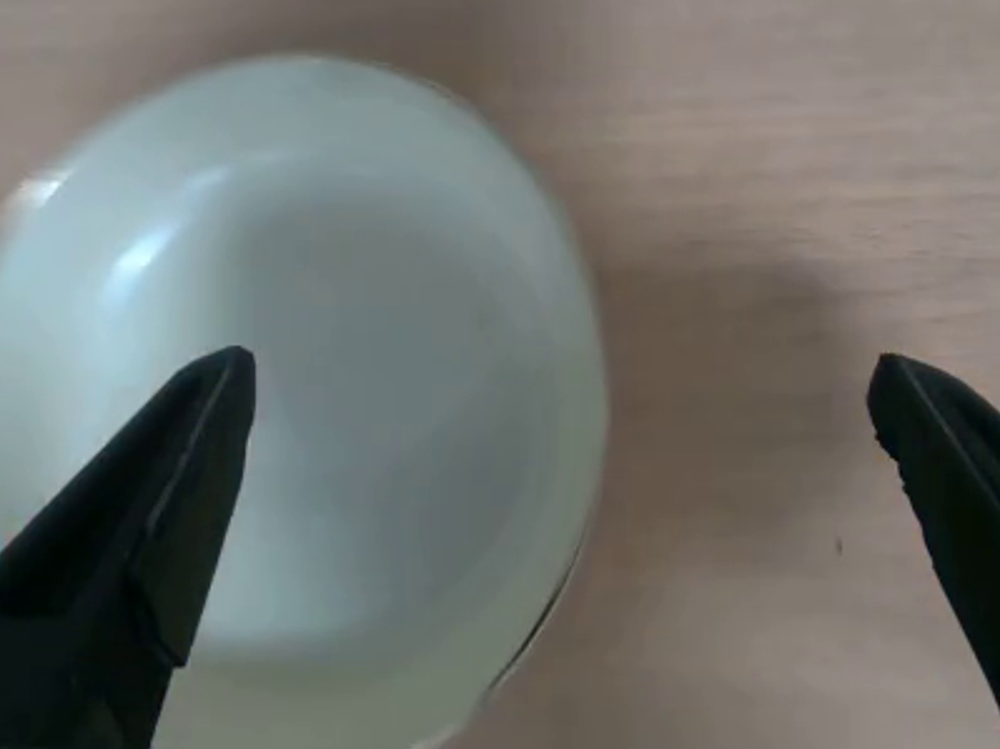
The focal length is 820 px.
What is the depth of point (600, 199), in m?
0.17
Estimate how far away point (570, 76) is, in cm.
17.4
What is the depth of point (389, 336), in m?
0.17
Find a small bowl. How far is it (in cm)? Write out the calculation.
Pixel: (284, 419)
Edge pixels: (41, 174), (523, 649)
Size in the image = sqrt((523 - 41)^2 + (649 - 174)^2) = 677 px
True size ≈ 14.1 cm
Depth = focal length * true size / size in the image = 820 * 14.1 / 677 = 17.1 cm
